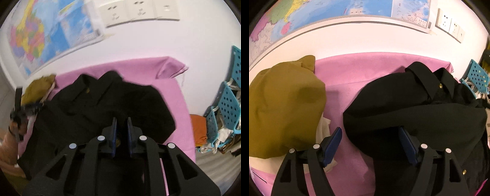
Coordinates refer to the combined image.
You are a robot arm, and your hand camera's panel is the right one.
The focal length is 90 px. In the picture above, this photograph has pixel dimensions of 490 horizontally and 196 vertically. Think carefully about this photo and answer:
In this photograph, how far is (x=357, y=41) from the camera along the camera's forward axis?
189 millimetres

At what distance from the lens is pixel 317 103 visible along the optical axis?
0.351 ft

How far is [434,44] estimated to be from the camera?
216 millimetres

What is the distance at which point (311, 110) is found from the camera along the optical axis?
9.4 cm

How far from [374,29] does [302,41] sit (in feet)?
0.579

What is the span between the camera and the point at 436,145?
0.097 meters

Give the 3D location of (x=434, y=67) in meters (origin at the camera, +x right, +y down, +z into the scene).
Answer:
(0.258, -0.145, 0.283)

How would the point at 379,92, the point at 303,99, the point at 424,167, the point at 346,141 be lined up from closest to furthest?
the point at 424,167
the point at 303,99
the point at 346,141
the point at 379,92

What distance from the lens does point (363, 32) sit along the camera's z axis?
17.0 cm

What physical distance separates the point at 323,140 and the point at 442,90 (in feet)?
0.831

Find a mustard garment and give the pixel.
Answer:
(283, 102)

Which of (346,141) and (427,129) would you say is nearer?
(427,129)

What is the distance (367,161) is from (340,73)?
204mm

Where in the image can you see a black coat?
[407, 105]

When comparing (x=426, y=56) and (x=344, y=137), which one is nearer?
(x=344, y=137)

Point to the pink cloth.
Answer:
[354,72]

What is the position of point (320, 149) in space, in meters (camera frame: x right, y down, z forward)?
(-0.041, 0.039, 0.064)

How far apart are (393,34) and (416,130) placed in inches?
8.95

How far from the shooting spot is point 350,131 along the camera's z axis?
0.128m

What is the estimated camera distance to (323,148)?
6.6cm
